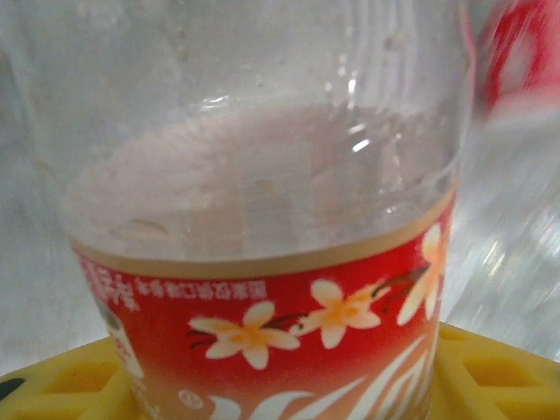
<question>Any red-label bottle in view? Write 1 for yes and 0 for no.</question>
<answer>1</answer>
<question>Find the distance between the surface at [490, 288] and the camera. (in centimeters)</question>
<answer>19.7 cm or so.</answer>
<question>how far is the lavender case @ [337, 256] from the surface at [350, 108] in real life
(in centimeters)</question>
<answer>I don't see any lavender case in this image.</answer>
